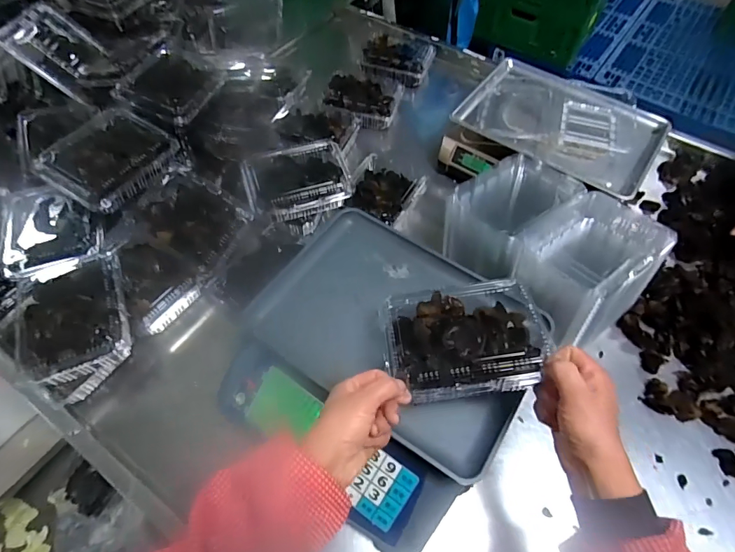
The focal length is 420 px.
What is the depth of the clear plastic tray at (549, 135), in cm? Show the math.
Endpoints: (480, 82), (653, 163)
Actual size ≈ 35.1 cm
Size in pixels = sqrt((653 - 480)^2 + (163 - 82)^2) = 191 px
Distance from the camera = focal length * actual size / size in pixels = 420 * 35.1 / 191 = 77.2 cm
